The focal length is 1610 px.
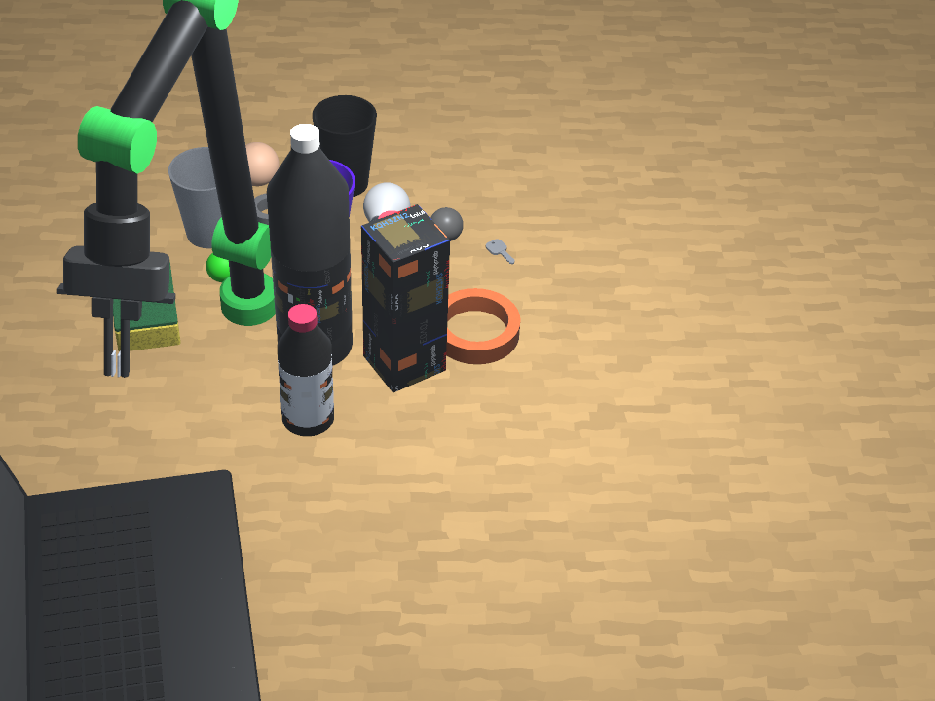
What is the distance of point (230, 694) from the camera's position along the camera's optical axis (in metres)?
1.541

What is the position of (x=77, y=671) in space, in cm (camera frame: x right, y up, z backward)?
(-37.7, -31.0, -155.2)

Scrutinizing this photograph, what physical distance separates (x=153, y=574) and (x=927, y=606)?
79.5 centimetres

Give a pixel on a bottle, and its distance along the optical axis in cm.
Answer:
(312,239), 171.9 cm

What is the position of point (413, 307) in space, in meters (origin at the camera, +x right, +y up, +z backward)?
(-0.059, 0.047, -1.760)

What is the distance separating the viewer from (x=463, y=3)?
2.399 m

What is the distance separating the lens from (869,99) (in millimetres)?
2264

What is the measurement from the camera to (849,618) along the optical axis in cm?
164.1

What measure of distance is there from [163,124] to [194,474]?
63.5cm

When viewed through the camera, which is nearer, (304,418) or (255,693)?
(255,693)

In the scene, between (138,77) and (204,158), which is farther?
(204,158)

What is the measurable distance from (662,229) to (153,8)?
850 millimetres

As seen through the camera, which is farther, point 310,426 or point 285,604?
point 310,426

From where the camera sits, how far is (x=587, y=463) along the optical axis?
1.775 m

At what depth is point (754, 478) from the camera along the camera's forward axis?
1768mm

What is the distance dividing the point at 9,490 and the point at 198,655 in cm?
26.9

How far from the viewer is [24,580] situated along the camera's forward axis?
1613 millimetres

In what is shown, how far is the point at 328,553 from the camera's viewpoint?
1677 mm
